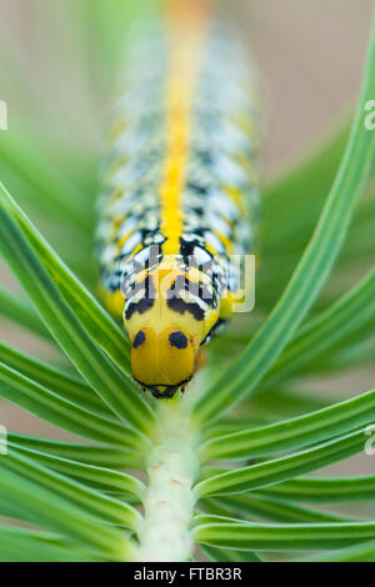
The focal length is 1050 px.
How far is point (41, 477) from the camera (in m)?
0.08
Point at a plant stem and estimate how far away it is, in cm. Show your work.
Location: (170, 487)
Edges: (163, 561), (178, 399)
Apparent size = sqrt((178 - 163)^2 + (561 - 399)^2) = 163 px
Physical size: about 1.2 cm
Distance from the camera = focal length * physical size / apparent size = 1050 * 1.2 / 163 = 7.7 cm
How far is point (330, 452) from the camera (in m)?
0.08
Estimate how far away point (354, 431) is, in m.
0.08
